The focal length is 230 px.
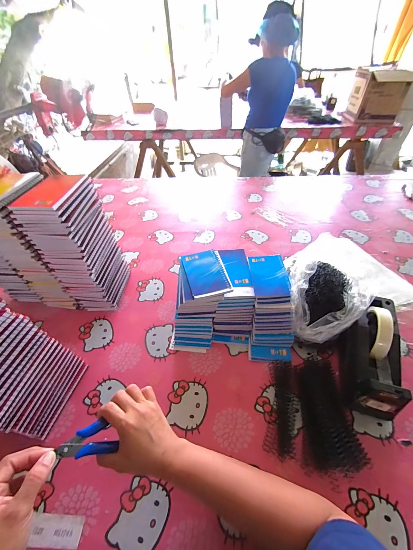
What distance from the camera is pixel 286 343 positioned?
0.477 metres

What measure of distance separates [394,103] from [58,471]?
2472 millimetres

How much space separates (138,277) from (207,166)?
74.40 inches

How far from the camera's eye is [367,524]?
0.313 m

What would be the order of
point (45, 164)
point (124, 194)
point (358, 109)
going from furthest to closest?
point (358, 109) → point (45, 164) → point (124, 194)

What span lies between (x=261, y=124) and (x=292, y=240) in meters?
1.247

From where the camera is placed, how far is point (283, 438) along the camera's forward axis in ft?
1.237

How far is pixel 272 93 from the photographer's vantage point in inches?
57.14

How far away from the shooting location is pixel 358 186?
0.993 meters

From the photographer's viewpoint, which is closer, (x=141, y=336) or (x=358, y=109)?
(x=141, y=336)

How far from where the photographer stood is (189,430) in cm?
39.4

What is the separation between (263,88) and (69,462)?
189.8 cm

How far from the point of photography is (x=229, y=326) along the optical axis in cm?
50.4

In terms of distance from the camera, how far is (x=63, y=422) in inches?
16.21

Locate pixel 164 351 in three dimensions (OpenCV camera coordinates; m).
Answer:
(-0.090, 0.164, 0.495)

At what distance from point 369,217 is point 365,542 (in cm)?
87.8

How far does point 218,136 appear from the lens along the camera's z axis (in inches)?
68.47

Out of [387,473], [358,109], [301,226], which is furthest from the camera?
[358,109]

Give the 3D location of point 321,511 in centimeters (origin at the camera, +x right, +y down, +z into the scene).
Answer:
(13.7, 28.0, 27.2)

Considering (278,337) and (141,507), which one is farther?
(278,337)

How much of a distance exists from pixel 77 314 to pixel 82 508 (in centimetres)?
36.7

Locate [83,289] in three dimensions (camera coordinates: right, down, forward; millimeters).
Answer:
(-280, 33, 525)
